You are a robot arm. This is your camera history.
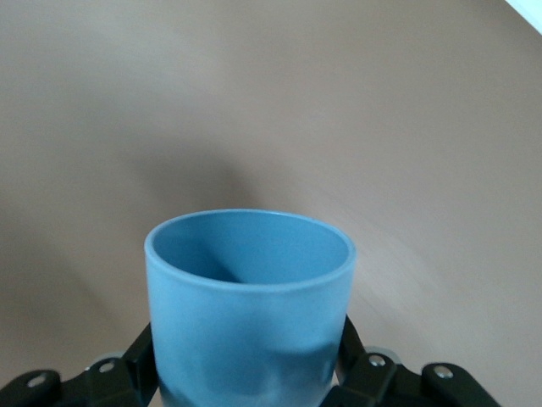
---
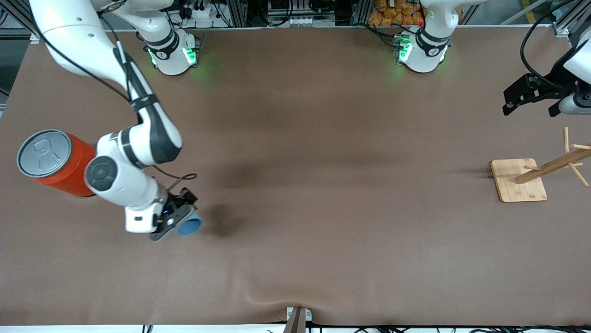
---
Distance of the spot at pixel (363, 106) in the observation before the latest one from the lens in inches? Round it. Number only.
11
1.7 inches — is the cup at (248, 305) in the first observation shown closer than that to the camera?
No
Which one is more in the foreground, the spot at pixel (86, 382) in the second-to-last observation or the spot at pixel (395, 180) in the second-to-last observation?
spot at pixel (86, 382) in the second-to-last observation
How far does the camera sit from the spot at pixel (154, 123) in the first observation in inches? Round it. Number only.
11
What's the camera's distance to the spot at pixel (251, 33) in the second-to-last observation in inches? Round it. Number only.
11
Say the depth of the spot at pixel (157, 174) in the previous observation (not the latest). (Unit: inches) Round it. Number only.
11
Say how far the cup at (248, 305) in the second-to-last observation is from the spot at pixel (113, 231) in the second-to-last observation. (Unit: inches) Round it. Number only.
9
